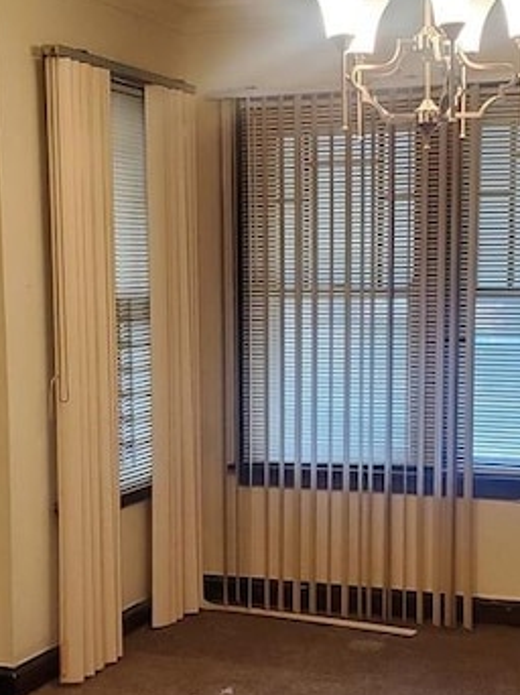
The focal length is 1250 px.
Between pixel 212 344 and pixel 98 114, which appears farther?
pixel 212 344

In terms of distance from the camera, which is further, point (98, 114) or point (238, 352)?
point (238, 352)

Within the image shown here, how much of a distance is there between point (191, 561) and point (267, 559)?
1.22 feet

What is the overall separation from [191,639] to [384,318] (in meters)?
1.60

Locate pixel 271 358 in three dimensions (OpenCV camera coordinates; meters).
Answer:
(0.05, 0.05, 5.62)

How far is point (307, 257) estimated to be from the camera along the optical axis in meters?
5.50

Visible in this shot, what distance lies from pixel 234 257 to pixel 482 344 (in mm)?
1169

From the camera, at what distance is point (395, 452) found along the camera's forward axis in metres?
5.46

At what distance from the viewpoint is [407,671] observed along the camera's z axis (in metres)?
4.78

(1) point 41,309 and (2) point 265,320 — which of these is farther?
(2) point 265,320

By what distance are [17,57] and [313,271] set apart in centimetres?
166

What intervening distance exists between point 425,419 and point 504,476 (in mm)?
419

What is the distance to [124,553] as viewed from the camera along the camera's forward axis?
5.27 metres

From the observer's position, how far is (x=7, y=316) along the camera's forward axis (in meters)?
4.35

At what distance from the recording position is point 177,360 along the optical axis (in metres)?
5.35

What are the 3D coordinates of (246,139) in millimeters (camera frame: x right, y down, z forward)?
(-60, -909, 5610)

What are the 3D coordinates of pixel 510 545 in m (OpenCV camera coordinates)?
(1.08, 0.85, 5.36)

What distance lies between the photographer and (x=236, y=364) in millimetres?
5719

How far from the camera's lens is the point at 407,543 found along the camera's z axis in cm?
545

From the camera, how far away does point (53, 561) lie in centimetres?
463

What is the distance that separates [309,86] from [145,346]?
1.35m
